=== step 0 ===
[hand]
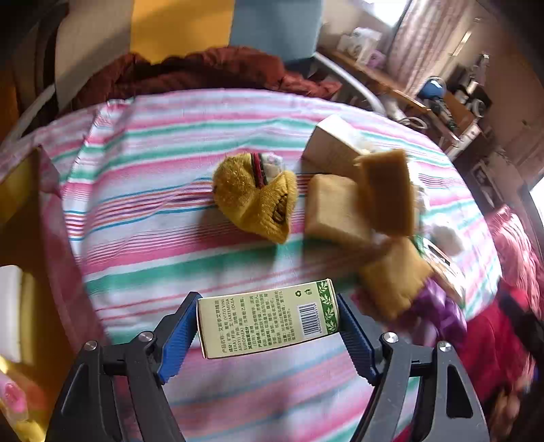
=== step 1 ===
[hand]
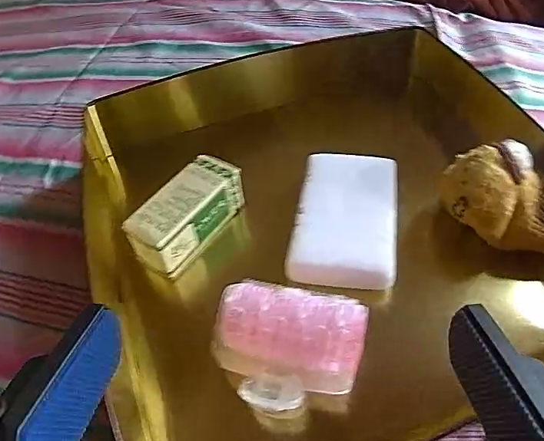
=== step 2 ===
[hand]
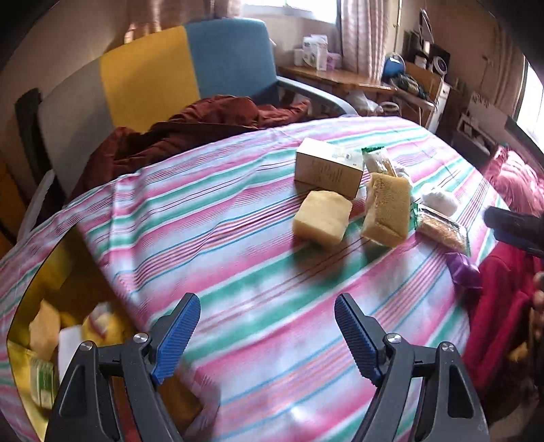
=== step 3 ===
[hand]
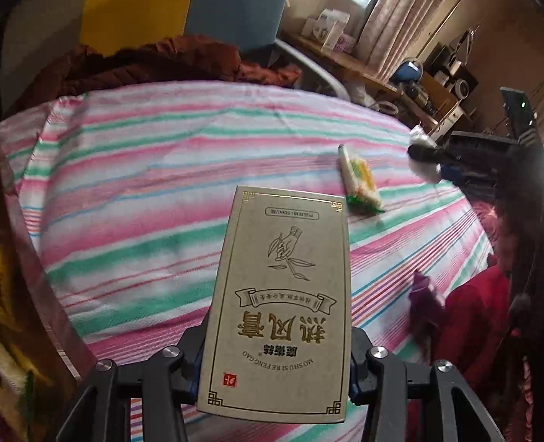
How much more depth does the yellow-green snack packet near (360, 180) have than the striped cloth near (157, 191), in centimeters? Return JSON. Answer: {"estimate_cm": 9.1}
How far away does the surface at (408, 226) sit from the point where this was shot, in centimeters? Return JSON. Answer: {"estimate_cm": 30.3}
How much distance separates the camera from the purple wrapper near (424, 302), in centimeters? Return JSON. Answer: {"estimate_cm": 19.4}
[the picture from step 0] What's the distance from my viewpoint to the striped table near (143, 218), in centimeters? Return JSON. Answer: {"estimate_cm": 16.0}
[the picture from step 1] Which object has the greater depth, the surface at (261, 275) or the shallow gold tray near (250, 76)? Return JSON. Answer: {"estimate": "shallow gold tray near (250, 76)"}
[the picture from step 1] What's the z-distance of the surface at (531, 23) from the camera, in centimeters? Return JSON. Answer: {"estimate_cm": 53.3}
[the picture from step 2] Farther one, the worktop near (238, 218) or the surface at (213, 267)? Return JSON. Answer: {"estimate": "worktop near (238, 218)"}
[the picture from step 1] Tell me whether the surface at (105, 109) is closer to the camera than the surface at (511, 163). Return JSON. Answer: {"estimate": false}
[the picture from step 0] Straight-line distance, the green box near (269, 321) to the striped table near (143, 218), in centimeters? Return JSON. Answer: {"estimate_cm": 14.1}
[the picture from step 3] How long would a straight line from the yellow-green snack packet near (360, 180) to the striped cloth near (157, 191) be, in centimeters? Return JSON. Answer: {"estimate_cm": 23.4}
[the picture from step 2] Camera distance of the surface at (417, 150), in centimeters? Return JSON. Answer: {"estimate_cm": 39.1}
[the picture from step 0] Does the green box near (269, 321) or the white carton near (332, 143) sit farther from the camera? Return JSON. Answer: {"estimate": "white carton"}
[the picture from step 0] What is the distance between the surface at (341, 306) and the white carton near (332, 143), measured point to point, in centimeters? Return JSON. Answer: {"estimate_cm": 19.1}
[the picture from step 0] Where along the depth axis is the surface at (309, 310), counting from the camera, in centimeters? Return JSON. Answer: {"estimate_cm": 9.6}
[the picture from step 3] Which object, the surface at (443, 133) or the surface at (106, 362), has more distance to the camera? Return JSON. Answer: {"estimate": "surface at (443, 133)"}
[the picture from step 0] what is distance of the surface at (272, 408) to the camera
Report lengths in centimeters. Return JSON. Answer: {"estimate_cm": 11.5}
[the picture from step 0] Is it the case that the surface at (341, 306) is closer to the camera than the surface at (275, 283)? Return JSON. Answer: {"estimate": true}
